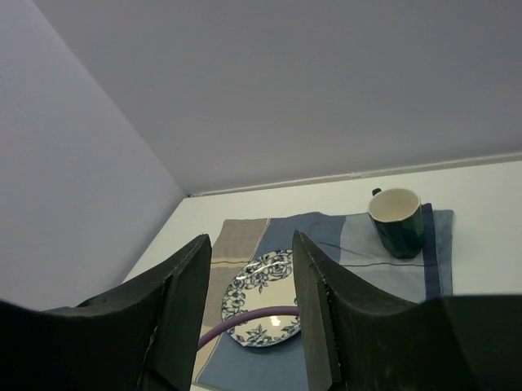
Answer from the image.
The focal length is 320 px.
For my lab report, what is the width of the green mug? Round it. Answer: approx. 0.08 m
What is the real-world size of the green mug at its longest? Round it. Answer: approx. 0.12 m
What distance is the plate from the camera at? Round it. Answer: approx. 0.66 m
